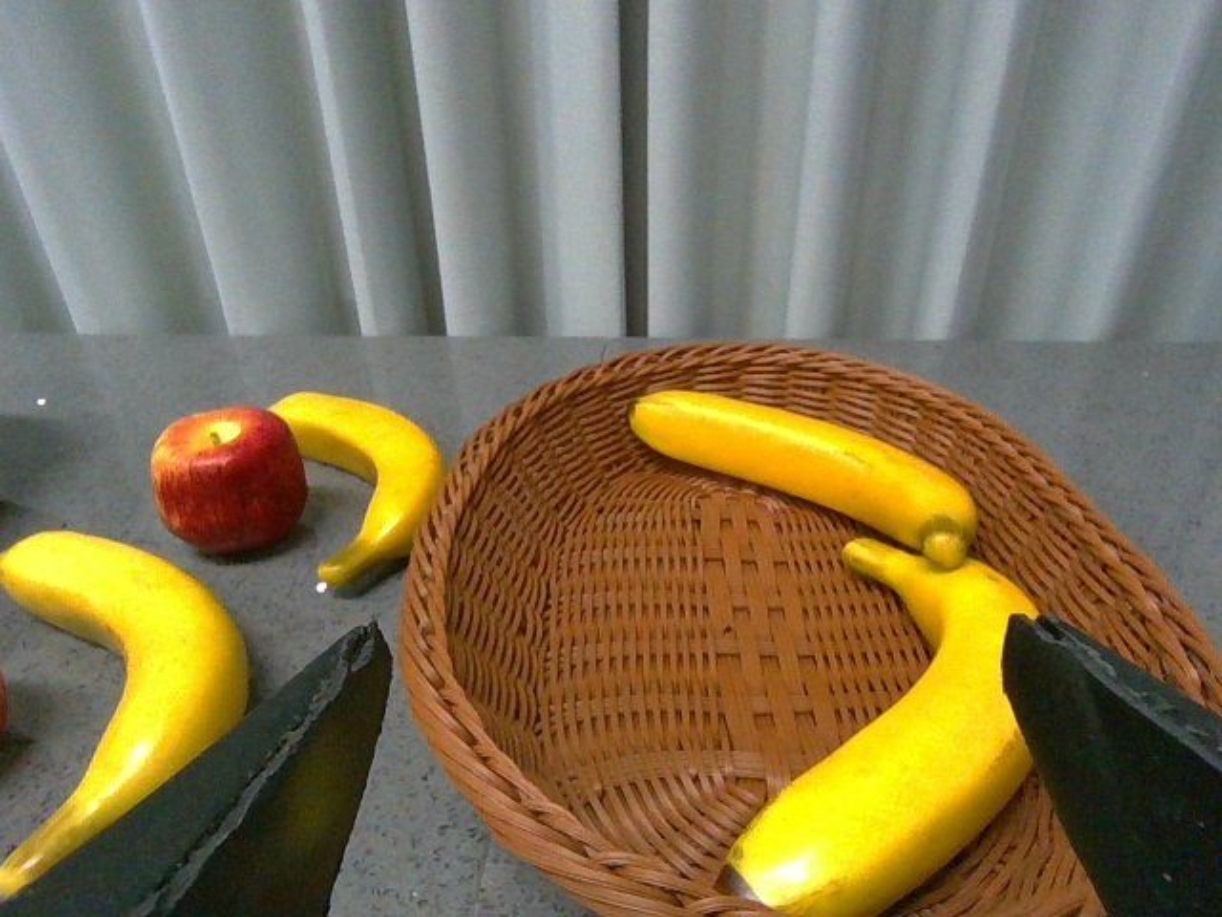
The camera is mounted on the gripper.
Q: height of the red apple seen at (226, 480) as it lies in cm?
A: 6.6 cm.
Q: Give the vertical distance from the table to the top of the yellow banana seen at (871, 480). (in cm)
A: 5.7 cm.
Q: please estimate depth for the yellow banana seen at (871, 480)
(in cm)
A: 34.8 cm.
